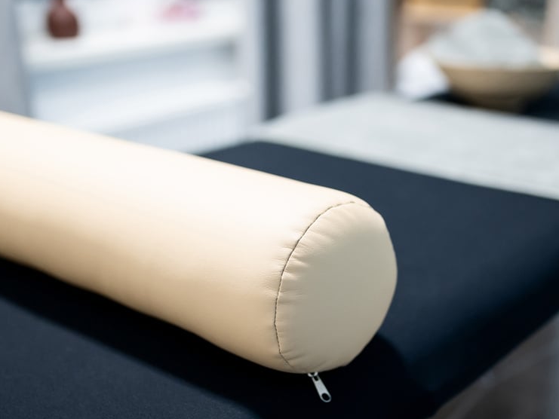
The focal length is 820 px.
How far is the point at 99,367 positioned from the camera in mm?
865

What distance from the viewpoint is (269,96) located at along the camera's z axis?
3.22m

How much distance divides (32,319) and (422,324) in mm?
460

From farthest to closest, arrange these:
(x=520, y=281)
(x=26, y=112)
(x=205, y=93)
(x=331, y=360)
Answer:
(x=205, y=93), (x=26, y=112), (x=520, y=281), (x=331, y=360)

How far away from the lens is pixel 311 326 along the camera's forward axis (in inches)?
30.3

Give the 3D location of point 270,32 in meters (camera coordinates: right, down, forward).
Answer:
(-0.03, -0.68, 3.17)

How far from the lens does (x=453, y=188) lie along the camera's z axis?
4.36 feet

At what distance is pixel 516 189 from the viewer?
4.34ft

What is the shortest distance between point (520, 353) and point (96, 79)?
5.23ft

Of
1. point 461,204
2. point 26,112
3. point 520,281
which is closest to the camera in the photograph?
point 520,281

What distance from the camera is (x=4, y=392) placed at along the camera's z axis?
82 centimetres

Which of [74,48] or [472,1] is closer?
[74,48]

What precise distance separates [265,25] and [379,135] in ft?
5.21

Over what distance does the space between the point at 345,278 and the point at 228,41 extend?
2471 mm

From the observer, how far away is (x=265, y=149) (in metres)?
1.54

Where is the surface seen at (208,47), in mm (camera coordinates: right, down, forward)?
(-263, -603, 3085)

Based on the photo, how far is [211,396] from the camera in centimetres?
80

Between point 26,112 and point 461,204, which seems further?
point 26,112

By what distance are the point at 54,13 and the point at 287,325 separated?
80.6 inches

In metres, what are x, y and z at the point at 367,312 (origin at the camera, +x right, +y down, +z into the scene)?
(0.09, 0.10, 0.82)

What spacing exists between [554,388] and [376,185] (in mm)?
1079

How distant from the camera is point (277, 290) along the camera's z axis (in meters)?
0.76

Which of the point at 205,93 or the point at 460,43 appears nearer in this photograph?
the point at 460,43
